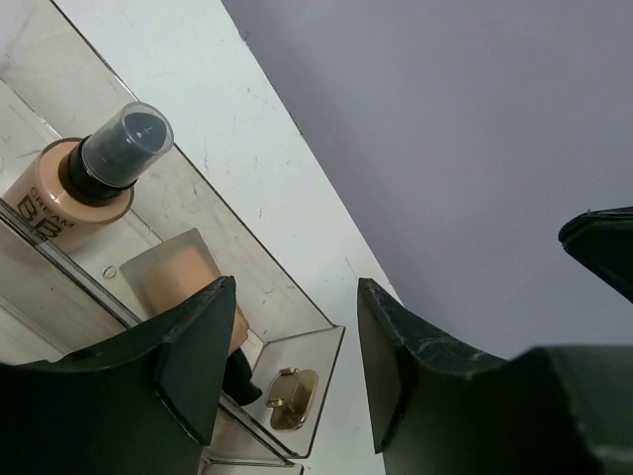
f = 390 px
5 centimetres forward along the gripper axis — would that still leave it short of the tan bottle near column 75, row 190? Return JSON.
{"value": false}
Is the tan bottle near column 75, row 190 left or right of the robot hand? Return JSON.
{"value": "left"}
